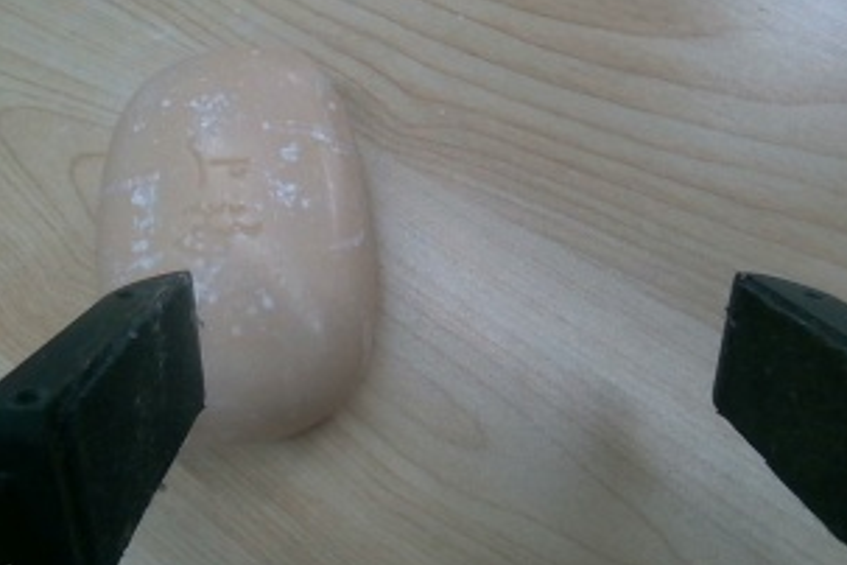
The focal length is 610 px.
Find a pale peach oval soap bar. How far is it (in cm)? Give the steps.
Pixel: (236, 205)
Endpoints: (99, 267), (367, 226)
Size in the image = √((367 − 99)² + (267 − 226)²) = 271 px
Physical size ≈ 5.4 cm
Depth = focal length × physical size ÷ size in the image = 610 × 5.4 ÷ 271 = 12.2 cm
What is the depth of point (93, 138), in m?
0.161
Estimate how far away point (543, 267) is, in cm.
14.1
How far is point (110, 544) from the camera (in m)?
0.067
